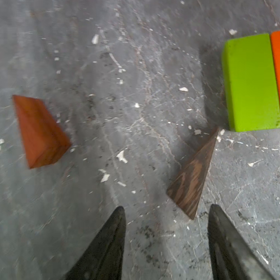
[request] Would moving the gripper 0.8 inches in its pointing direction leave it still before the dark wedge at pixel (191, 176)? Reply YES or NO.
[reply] YES
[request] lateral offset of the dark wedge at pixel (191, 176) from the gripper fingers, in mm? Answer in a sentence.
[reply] The left/right gap between the gripper fingers and the dark wedge at pixel (191, 176) measures 17 millimeters right.
